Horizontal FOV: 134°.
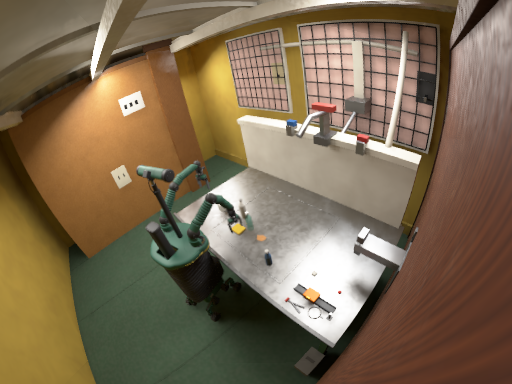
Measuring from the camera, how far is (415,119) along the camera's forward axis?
5.778 ft

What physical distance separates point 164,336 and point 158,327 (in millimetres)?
157

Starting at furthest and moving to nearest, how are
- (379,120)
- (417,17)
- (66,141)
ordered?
(66,141), (379,120), (417,17)

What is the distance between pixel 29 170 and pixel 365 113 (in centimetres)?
467.6

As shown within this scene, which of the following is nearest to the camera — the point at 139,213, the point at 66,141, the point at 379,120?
the point at 379,120

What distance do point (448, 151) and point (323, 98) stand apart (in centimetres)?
219.0

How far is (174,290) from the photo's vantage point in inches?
100.97

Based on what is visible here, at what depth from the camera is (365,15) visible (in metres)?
1.571

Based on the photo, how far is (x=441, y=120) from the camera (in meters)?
1.611

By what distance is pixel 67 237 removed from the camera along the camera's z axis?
345.0 cm

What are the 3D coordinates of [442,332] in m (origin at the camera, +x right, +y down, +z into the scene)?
(0.135, 0.101, 0.092)

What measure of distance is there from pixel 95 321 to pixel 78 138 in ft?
9.071

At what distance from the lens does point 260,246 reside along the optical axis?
191.6 cm

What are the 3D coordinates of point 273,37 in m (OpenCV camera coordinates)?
(0.240, -2.121, 2.472)

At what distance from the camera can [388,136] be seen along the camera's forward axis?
60.06 inches

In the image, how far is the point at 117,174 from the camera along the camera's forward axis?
321.5cm

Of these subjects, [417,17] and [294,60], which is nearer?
[417,17]

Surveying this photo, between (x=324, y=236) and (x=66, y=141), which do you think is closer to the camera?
(x=324, y=236)

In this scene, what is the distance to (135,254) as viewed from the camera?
317.8cm

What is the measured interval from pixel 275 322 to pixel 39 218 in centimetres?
452.6

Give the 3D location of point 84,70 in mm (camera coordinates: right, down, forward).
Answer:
(-2828, -2003, 2413)

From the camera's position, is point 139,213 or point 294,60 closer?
point 294,60

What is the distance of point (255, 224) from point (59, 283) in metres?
3.408
